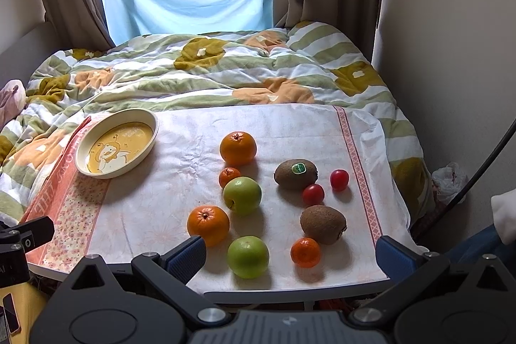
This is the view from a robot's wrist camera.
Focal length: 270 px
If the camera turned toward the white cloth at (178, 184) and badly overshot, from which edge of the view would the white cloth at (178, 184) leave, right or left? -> right
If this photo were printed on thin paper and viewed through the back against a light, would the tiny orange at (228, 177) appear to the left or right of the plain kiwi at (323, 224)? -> right
